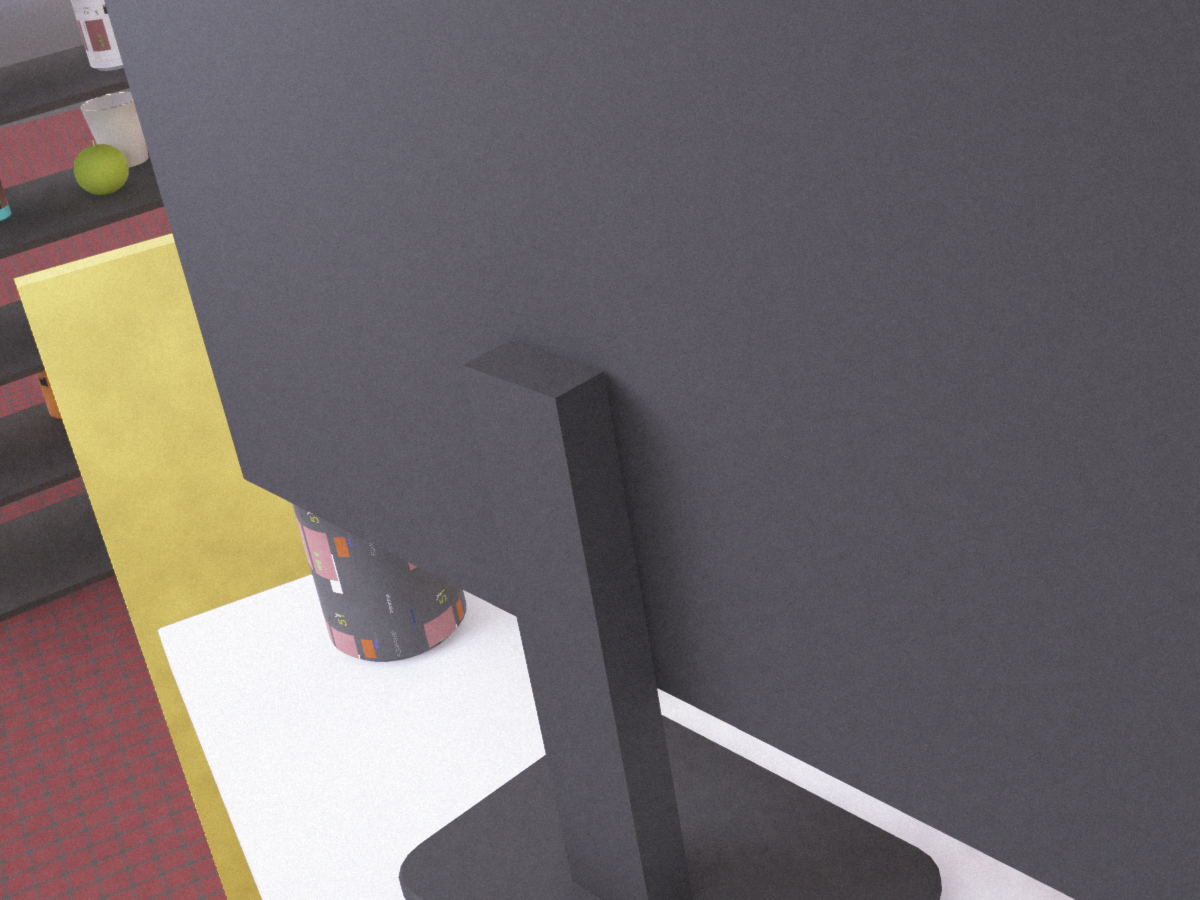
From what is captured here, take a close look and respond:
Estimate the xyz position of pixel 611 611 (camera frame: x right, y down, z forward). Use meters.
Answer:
(0.005, 0.065, 0.677)

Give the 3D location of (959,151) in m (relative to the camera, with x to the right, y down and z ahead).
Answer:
(0.100, -0.083, 0.471)

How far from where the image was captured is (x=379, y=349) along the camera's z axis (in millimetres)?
762

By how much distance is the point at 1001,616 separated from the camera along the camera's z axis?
0.539m

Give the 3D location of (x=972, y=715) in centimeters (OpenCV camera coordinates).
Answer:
(12.6, 9.0, 57.1)

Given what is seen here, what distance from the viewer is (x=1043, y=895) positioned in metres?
0.751

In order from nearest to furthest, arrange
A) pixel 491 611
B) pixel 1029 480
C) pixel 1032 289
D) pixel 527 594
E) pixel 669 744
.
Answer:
pixel 1032 289
pixel 1029 480
pixel 527 594
pixel 669 744
pixel 491 611

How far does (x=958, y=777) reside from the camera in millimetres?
590

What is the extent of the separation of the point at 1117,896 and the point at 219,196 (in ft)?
1.679

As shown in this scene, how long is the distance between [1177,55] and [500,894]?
521mm

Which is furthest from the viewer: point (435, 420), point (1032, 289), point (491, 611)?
point (491, 611)

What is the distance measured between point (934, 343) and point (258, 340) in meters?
0.436

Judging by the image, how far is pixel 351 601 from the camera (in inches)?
38.00

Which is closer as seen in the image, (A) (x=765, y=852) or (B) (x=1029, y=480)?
(B) (x=1029, y=480)

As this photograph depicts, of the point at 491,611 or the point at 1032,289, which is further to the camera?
the point at 491,611

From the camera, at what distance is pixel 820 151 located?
1.672ft

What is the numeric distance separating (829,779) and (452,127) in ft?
1.267

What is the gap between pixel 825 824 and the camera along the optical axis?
798 millimetres

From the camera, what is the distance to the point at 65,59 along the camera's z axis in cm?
246.9

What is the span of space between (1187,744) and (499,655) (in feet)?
1.735

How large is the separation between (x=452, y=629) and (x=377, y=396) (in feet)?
0.820

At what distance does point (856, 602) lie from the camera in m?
0.590

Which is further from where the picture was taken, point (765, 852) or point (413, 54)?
point (765, 852)
